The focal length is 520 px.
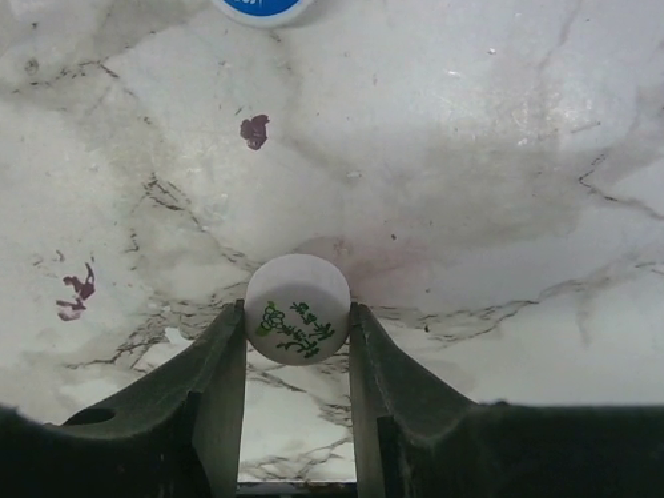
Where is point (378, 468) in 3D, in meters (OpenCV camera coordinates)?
(0.006, 0.028, 0.067)

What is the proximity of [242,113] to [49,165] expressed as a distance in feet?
0.195

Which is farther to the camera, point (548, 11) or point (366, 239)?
point (366, 239)

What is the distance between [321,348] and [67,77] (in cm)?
9.9

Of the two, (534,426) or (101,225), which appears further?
(101,225)

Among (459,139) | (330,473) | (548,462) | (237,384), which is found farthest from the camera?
(330,473)

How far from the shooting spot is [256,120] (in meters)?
0.139

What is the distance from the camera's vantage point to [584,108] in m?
0.134

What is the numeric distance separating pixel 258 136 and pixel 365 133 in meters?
0.029

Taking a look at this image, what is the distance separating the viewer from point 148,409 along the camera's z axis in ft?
0.253

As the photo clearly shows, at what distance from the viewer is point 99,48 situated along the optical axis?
0.434 feet

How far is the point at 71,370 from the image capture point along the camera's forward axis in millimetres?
184

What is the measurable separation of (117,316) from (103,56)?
3.25 inches

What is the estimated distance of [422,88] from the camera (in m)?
0.134

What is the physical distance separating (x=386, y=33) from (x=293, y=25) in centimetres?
2.3

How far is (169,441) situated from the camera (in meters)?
0.065

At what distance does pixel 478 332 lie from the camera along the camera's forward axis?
168mm

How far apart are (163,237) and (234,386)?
0.223 feet

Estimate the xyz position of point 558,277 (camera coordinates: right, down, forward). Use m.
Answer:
(0.068, 0.009, 0.157)

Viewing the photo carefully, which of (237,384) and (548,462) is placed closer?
(548,462)

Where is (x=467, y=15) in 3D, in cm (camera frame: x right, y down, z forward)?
(3.2, -5.6, 12.5)

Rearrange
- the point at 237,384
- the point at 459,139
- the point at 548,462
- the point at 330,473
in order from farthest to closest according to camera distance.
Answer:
the point at 330,473
the point at 459,139
the point at 237,384
the point at 548,462

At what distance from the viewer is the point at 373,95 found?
0.442 ft
